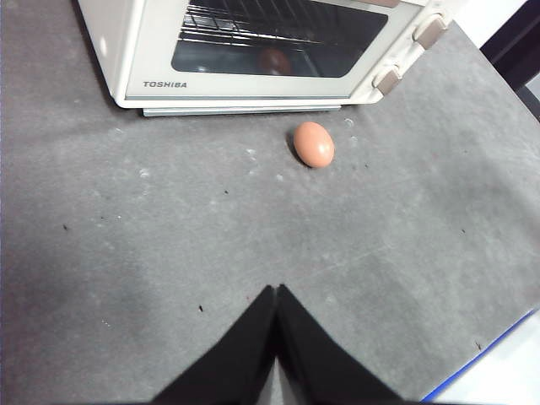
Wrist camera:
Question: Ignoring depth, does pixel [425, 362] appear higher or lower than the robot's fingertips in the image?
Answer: Lower.

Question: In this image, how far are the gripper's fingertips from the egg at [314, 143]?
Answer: Roughly 0.341 m.

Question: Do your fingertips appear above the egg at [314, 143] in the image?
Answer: No.

